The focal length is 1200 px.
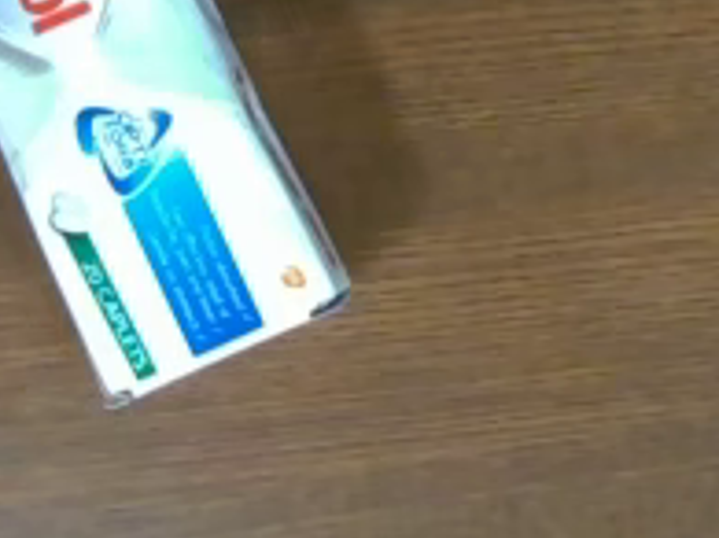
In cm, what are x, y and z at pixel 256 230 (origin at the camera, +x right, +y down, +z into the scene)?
(-1.8, -0.7, 23.5)

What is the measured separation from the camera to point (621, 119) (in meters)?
0.26

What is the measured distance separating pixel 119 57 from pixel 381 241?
0.217ft

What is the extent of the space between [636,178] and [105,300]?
111 millimetres

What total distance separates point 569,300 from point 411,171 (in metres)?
0.04

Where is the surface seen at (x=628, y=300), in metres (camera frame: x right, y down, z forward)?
(0.059, 0.007, 0.259)

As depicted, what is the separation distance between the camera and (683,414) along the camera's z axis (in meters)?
0.26

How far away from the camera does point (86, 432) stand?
0.907ft

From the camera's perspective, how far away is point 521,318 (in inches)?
10.33

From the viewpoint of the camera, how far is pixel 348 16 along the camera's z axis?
262 millimetres

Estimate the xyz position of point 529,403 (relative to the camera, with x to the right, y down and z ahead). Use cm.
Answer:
(3.8, 3.0, 26.4)

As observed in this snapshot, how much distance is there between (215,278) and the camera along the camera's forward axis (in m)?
0.24

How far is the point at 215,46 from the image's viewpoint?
0.776ft

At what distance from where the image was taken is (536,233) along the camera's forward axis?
0.26m

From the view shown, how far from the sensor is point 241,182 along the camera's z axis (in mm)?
235
